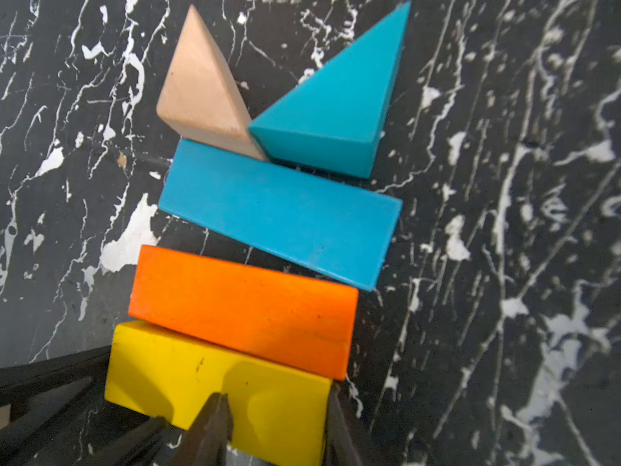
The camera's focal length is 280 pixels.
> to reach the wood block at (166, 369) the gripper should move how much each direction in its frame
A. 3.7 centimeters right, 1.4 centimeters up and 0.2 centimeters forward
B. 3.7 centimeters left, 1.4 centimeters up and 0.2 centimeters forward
B
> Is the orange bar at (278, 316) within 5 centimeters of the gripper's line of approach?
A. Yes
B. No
A
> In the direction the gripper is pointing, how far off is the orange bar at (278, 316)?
0.5 centimeters
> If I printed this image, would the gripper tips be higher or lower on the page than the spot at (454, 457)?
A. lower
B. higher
B
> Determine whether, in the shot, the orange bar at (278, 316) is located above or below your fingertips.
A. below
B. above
B
